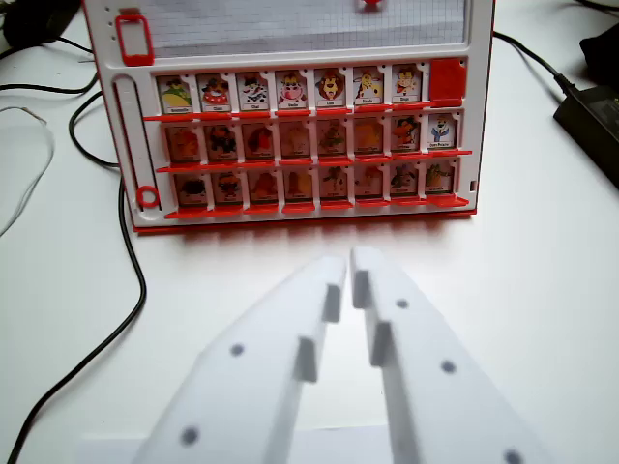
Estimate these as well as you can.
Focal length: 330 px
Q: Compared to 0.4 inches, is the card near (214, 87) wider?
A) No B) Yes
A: B)
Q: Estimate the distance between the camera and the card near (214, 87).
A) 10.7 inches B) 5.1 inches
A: A)
